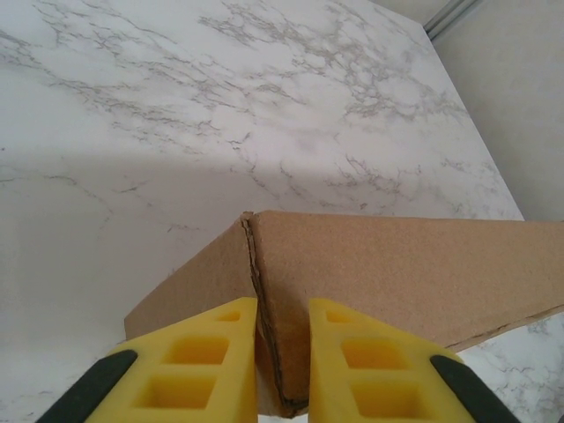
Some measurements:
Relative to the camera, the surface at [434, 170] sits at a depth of 503 millimetres.
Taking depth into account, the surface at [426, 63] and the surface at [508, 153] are 245 millimetres apart.
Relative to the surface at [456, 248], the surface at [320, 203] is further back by 198 millimetres.
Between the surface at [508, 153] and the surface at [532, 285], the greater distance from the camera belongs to the surface at [508, 153].
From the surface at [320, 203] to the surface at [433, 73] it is 478 millimetres.
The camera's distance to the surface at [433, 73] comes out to 660 millimetres.
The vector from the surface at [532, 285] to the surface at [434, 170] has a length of 354 millimetres.
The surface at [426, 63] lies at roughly 661 millimetres from the camera.
